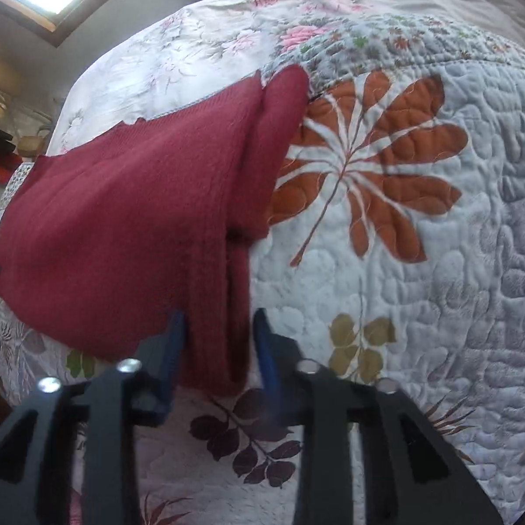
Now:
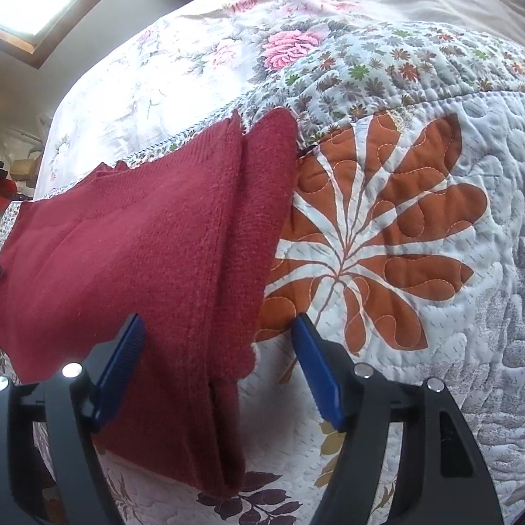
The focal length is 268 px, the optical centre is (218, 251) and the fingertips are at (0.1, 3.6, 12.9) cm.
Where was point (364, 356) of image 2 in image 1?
[367, 261]
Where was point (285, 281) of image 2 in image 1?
[295, 174]
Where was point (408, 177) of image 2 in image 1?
[398, 115]
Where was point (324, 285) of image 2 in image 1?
[330, 180]
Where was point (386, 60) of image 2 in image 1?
[383, 34]
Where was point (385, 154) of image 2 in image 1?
[378, 95]
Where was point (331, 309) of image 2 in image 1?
[337, 205]
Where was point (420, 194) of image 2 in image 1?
[410, 128]
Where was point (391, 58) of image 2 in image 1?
[387, 33]
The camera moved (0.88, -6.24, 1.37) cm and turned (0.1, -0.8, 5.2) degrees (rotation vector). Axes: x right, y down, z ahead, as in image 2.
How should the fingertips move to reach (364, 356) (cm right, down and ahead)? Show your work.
Match in image 1: (367, 261)
Lens distortion: too large to triangulate
Depth by eye ≈ 12.9 cm
Right of the camera ≈ 8.3 cm
Down from the camera ≈ 6.0 cm
Offset = (right, down, depth) − fingertips = (8.3, 6.0, 12.9) − (0.1, 3.6, 12.9) = (8.2, 2.4, 0.0) cm
Is that point where the fingertips would close? no
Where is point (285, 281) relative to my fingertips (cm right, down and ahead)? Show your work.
Match in image 1: (295, 174)
Lens distortion: small
Corrected for the turn = (295, 174) rotated by (-0.1, 0.8, -5.2) degrees = (292, 167)
Parallax in y = 167 − 281 = -114 px
Pixels from centre = 167 − 251 = -84 px
Depth = (focal length × move down − pixels from centre × move ahead) ÷ parallax = (268 × (-6.24) − (-84) × 1.37) ÷ (-114) = (-1672.32 − (-115.08)) ÷ (-114) = -1557.24 ÷ (-114) = 13.7 cm
Right of the camera = (x − centre x) × depth ÷ focal length = (285 − 218) × 13.7 ÷ 268 = 3.4 cm
Down from the camera = (y − centre y) × depth ÷ focal length = (281 − 251) × 13.7 ÷ 268 = 1.5 cm
Offset = (right, down, depth) − fingertips = (3.4, 1.5, 13.7) − (0.1, 3.6, 12.9) = (3.3, -2.1, 0.8) cm
Is that point where the fingertips would close? no
